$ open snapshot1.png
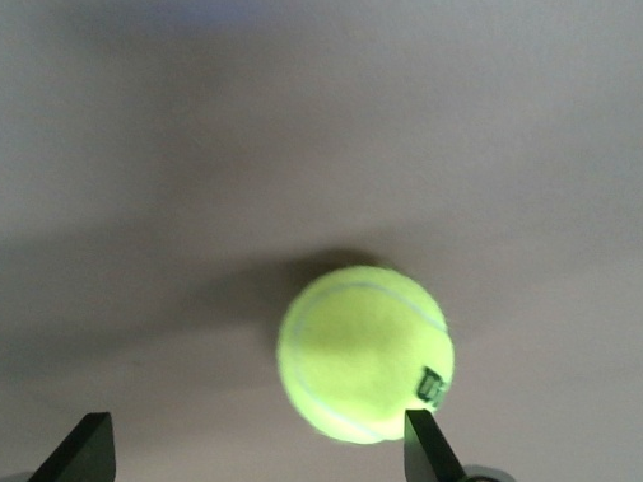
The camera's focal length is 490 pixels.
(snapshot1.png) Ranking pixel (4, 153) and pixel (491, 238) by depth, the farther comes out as pixel (491, 238).
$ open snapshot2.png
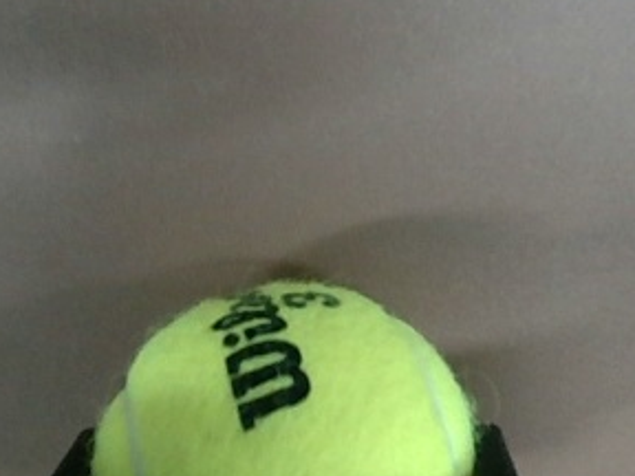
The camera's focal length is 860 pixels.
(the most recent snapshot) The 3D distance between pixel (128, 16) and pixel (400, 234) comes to 6.6 cm.
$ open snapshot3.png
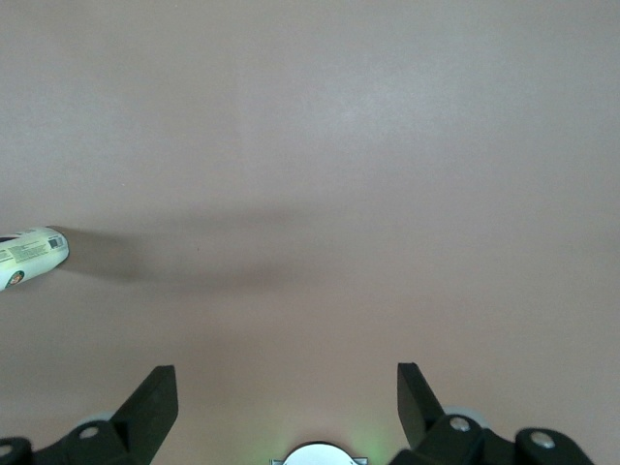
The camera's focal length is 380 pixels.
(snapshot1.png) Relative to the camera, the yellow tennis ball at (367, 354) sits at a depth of 17.0 cm.
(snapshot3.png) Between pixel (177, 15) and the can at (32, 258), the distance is 41.6 cm.
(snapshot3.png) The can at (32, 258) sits 54.5 cm from the camera.
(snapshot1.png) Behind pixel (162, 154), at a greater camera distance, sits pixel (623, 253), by 4.6 cm.
